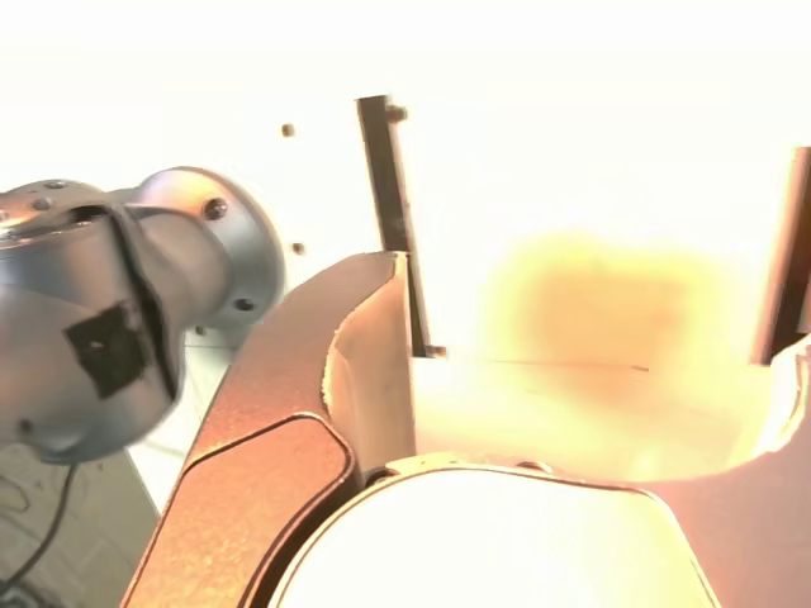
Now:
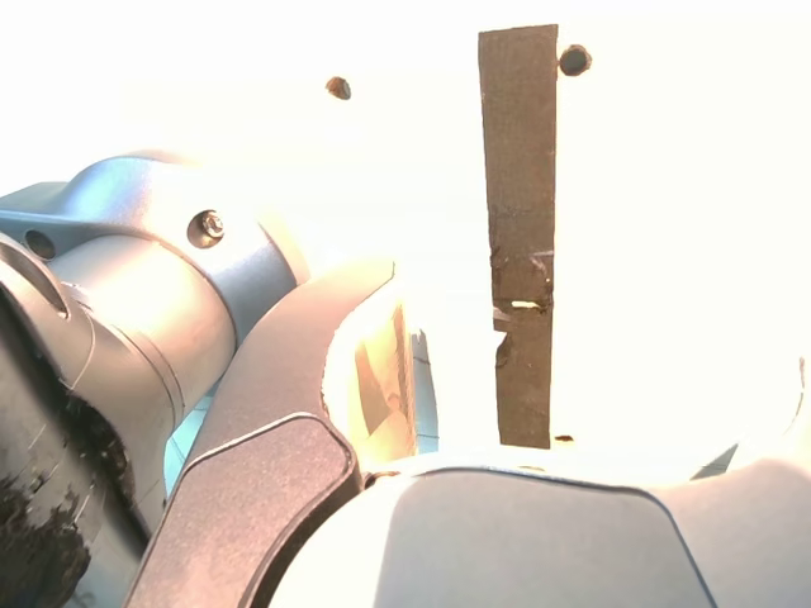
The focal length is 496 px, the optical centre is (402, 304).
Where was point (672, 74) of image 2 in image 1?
[444, 119]
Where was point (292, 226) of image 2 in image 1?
[265, 210]
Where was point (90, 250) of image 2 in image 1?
[151, 219]
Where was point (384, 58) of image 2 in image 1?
[308, 115]
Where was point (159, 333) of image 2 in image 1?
[185, 261]
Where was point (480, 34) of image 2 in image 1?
[355, 100]
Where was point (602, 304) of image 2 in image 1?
[438, 250]
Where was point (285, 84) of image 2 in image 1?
[259, 129]
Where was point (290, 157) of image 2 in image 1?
[263, 169]
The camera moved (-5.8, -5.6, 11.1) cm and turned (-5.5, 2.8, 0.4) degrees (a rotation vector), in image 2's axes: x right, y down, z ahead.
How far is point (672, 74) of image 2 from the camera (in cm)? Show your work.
Same point in image 1: (444, 119)
Lens distortion: small
Without the rotation = (444, 119) rotated by (5.5, -2.8, -0.4) degrees = (419, 63)
Disparity in x = 419 − 672 = -253 px
Pixels from centre = 419 − 402 = 17 px
Depth = (focal length × move right − pixels from centre × move ahead) ÷ disparity = (496 × (-5.8) − 17 × 11.1) ÷ (-253) = (-2876.8 − 188.7) ÷ (-253) = -3065.5 ÷ (-253) = 12.1 cm
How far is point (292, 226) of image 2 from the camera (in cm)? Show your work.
Same point in image 1: (265, 210)
Lens distortion: small
Without the rotation = (265, 210) rotated by (5.5, -2.8, -0.4) degrees = (234, 159)
Disparity in y = 159 − 226 = -67 px
Pixels from centre = 159 − 304 = -145 px
Depth = (focal length × move down − pixels from centre × move ahead) ÷ disparity = (496 × (-5.6) − (-145) × 11.1) ÷ (-67) = (-2777.6 − (-1609.5)) ÷ (-67) = -1168.1 ÷ (-67) = 17.4 cm
